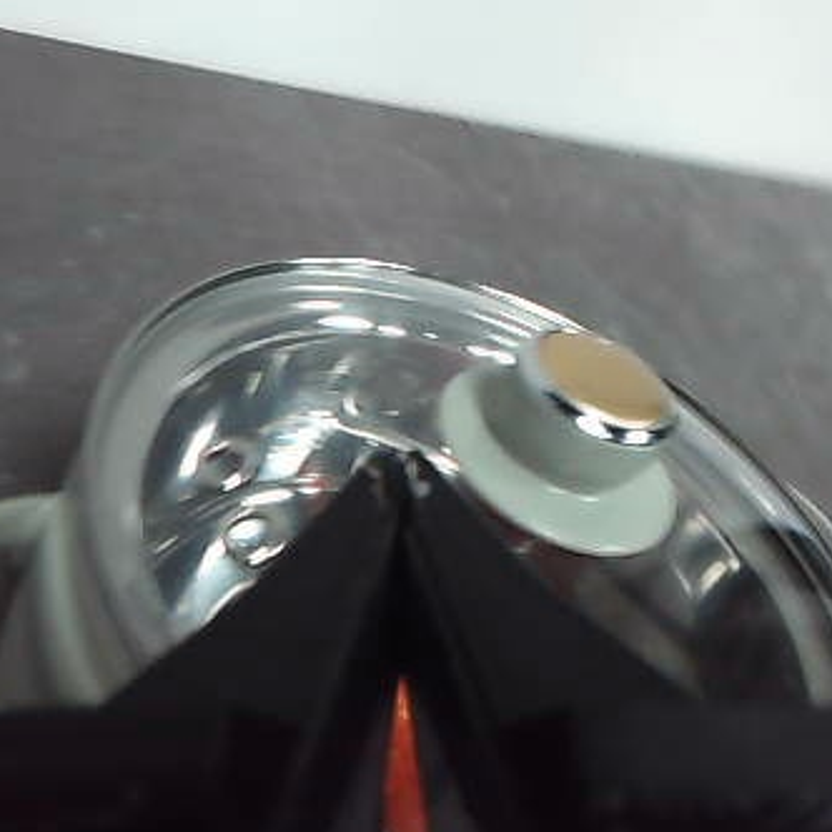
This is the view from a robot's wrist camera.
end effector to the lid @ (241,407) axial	8 inches
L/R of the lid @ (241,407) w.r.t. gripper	Left
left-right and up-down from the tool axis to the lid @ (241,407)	2 inches left and 4 inches down
